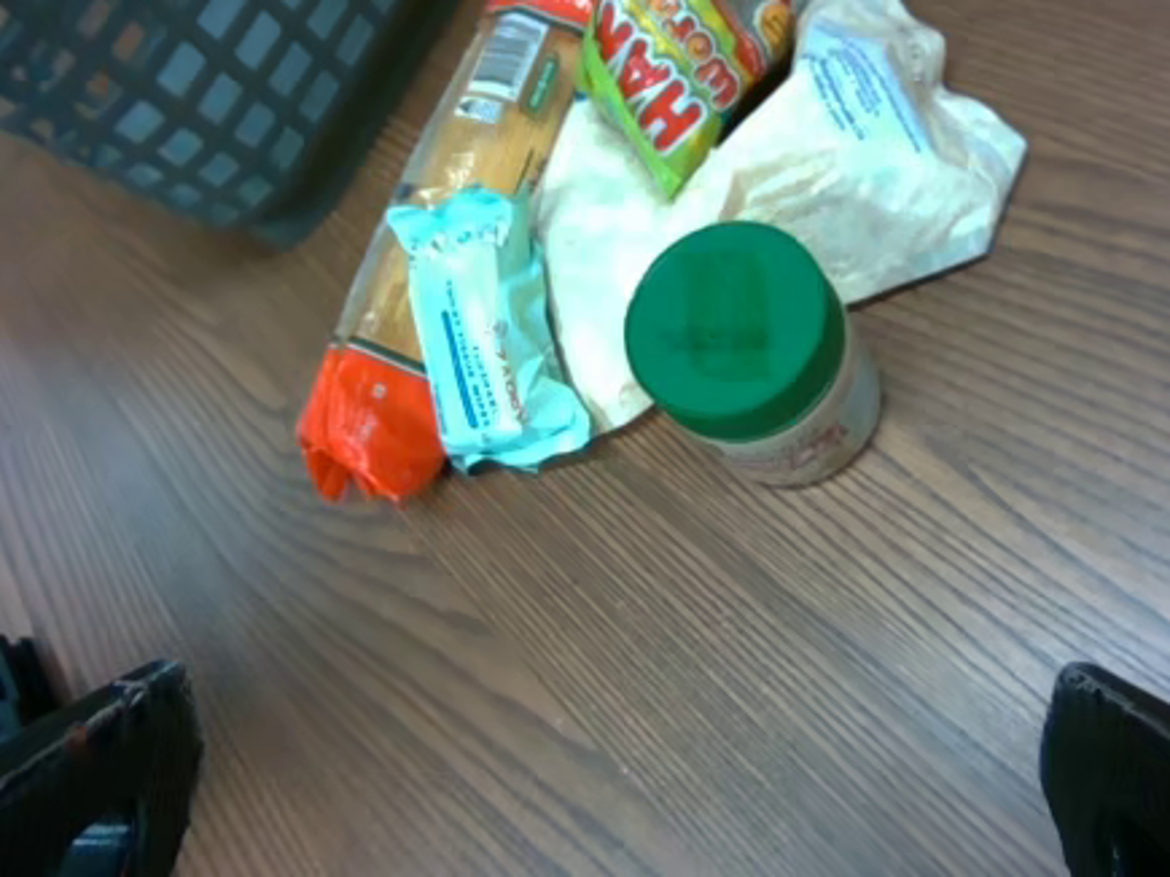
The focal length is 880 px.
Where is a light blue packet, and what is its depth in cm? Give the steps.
Pixel: (507, 404)
Edges: (457, 194), (525, 466)
Span in pixels = √((525 − 457)² + (466 − 194)²) = 280 px
True span ≈ 11.7 cm
Distance from the camera = focal length × true span / span in pixels = 880 × 11.7 / 280 = 36.8 cm
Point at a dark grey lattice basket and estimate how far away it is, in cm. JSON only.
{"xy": [184, 41], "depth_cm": 39.4}
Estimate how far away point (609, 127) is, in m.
0.37
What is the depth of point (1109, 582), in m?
0.27
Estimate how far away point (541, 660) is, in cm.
34.7
